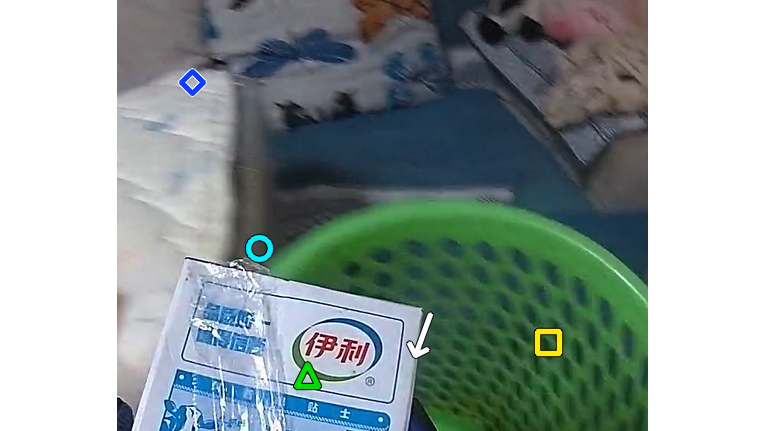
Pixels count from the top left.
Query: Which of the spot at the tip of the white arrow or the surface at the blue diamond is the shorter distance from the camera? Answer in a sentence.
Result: The spot at the tip of the white arrow is the nearer one.
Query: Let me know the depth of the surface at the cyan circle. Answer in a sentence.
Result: It's 12.2 inches away.
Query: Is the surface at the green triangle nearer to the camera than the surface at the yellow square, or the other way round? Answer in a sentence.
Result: The nearer one is the surface at the green triangle.
